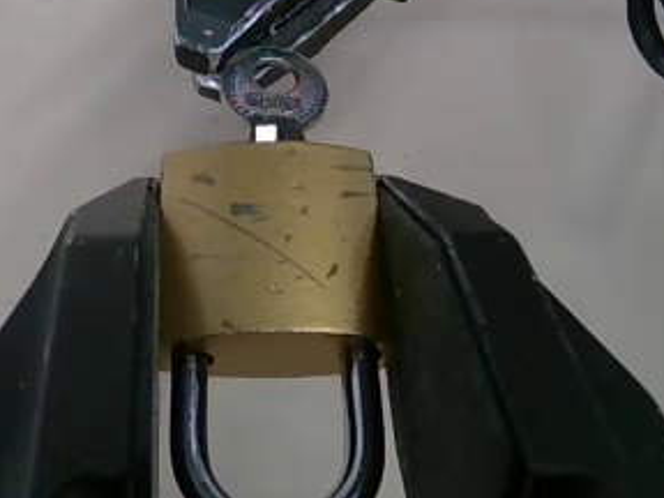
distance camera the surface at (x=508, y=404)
6.9 cm
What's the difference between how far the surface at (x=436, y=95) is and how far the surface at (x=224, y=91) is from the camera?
17.5 cm
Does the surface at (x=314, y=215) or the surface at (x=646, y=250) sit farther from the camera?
The surface at (x=646, y=250)
